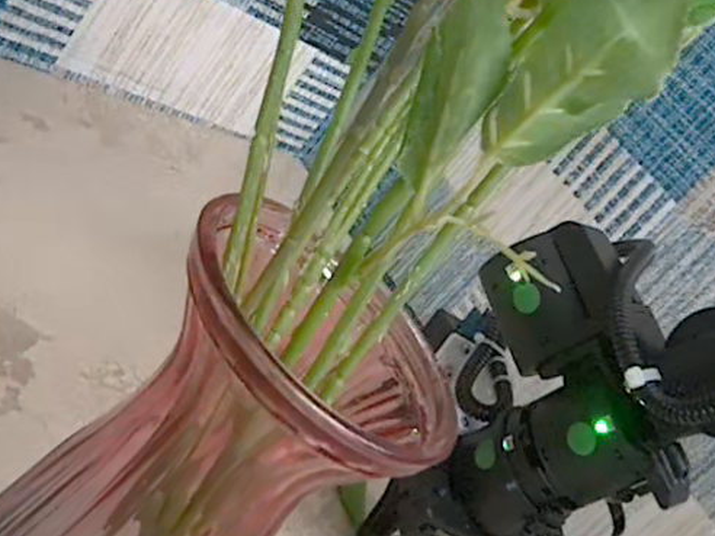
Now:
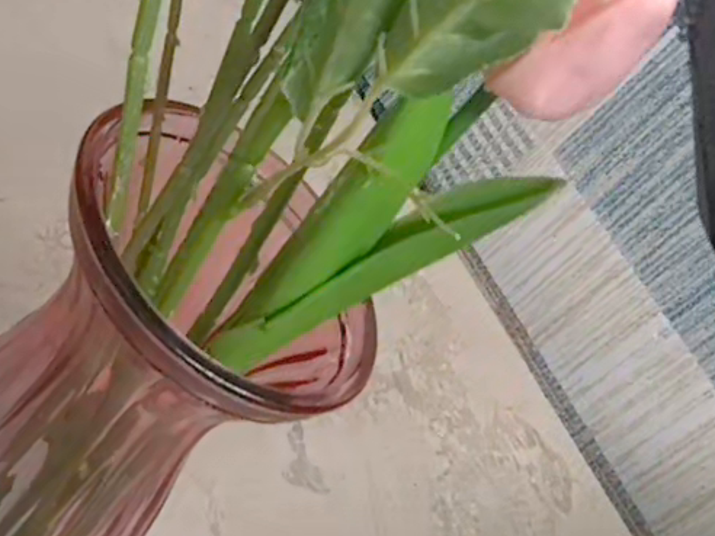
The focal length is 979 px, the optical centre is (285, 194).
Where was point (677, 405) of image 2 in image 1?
out of view
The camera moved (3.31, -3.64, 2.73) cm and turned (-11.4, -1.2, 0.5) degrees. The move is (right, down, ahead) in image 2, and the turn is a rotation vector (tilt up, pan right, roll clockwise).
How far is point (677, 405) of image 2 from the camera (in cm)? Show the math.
Match in image 1: out of view, so can't triangulate
Depth by eye ≈ 78.7 cm
